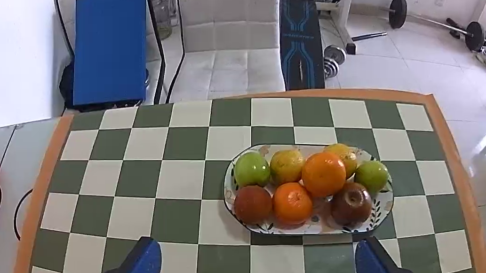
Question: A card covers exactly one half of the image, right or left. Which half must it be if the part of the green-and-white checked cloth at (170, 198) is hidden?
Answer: left

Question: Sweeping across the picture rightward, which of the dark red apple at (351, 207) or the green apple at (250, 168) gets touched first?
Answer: the green apple

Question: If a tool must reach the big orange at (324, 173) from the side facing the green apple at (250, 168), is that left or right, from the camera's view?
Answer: left

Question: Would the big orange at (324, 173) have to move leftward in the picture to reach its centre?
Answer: yes

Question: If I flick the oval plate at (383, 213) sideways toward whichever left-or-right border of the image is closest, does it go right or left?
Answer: right

